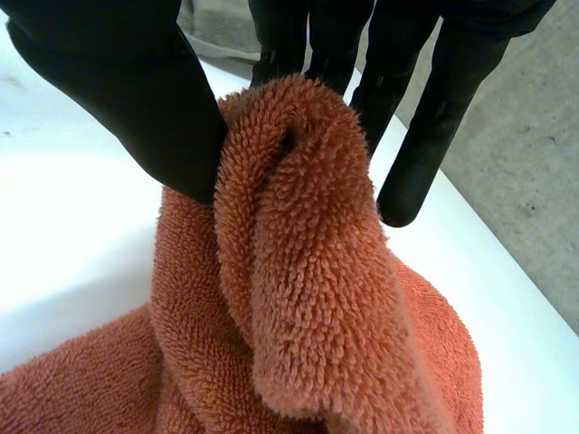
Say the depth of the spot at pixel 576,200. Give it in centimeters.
about 56.5 cm
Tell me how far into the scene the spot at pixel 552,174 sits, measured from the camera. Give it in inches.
about 22.9 in
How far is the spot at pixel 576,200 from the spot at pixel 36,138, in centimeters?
about 71.4 cm
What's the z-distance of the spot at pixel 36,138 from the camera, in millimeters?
about 241 mm
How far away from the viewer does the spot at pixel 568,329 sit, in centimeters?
about 57.8 cm
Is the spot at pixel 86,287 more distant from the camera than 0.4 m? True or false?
false
